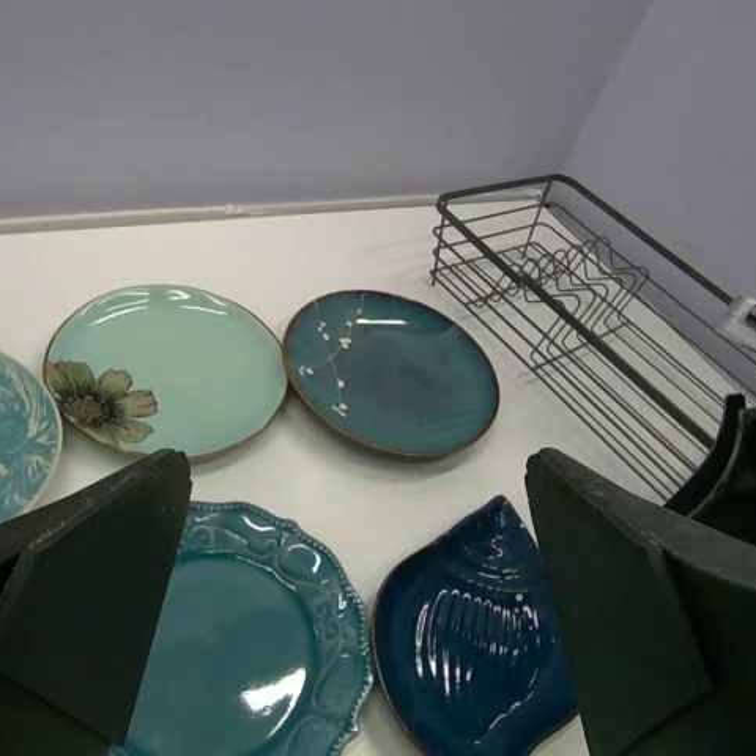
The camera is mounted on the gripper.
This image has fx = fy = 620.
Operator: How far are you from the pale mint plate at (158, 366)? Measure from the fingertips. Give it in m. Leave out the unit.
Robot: 0.423
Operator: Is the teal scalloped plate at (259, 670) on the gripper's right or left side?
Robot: left
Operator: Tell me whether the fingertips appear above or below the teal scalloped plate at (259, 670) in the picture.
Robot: above
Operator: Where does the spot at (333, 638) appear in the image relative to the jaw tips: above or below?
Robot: below
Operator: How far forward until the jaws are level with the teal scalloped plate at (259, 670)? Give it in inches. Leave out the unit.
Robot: 1.0
